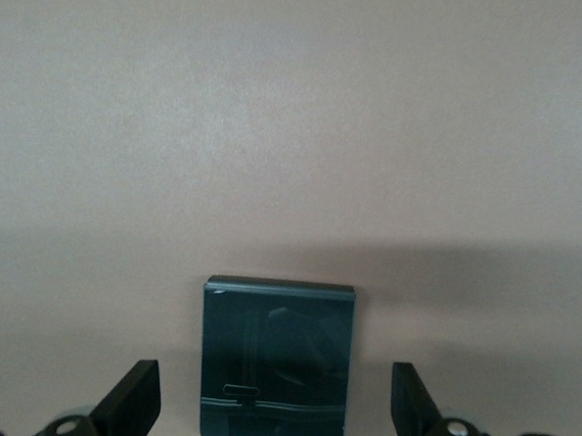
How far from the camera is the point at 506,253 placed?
189 millimetres

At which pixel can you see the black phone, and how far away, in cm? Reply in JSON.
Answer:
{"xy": [277, 339], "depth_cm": 18.8}

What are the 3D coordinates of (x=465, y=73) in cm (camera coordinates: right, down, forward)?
(8.3, -6.9, 18.5)

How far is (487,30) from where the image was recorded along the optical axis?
0.601ft

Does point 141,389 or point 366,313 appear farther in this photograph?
point 366,313

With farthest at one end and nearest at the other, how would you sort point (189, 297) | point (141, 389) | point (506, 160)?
point (189, 297) → point (506, 160) → point (141, 389)

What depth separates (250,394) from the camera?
0.191 meters

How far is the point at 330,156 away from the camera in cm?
19.4

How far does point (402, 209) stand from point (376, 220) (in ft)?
0.044

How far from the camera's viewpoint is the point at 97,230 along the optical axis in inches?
8.21

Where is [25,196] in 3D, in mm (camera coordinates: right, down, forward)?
(-139, -11, 211)

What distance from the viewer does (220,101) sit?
19.8 centimetres

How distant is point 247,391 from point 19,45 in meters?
0.208

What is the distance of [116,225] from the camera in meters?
0.207

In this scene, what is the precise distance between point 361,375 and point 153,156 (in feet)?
0.506

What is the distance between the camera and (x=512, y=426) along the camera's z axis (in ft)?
0.640

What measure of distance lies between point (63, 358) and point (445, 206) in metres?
0.216
